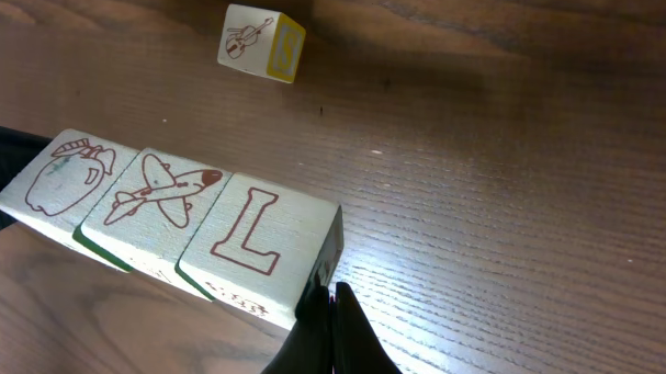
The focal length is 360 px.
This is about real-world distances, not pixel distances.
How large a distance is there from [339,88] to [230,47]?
0.192ft

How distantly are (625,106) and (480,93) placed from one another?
0.055m

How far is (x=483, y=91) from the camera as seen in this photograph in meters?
0.164

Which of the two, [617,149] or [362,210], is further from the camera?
[362,210]

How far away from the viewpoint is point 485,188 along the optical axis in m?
0.168

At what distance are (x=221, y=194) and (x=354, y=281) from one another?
0.402 feet

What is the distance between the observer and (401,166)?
18.1cm

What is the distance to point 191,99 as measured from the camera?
8.80 inches

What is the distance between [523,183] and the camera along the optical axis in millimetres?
162

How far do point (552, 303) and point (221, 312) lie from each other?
189 mm

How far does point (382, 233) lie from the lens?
0.616 ft

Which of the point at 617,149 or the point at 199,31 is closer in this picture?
the point at 617,149

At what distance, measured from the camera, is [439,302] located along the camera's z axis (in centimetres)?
18.1

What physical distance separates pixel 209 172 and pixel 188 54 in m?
0.160

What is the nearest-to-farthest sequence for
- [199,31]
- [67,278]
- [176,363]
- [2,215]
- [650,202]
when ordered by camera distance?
1. [2,215]
2. [650,202]
3. [199,31]
4. [176,363]
5. [67,278]

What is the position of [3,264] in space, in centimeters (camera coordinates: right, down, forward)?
(-30.6, 7.2, 31.9)

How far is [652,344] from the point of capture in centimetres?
15.1

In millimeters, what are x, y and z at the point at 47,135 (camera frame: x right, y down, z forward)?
(-231, -42, 279)

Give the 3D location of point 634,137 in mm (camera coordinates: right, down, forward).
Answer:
(122, -20, 146)

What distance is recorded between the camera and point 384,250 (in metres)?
0.188

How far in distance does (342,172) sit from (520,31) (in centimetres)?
10.4

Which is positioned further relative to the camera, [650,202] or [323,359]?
[650,202]

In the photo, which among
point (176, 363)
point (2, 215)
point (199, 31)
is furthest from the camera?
point (176, 363)
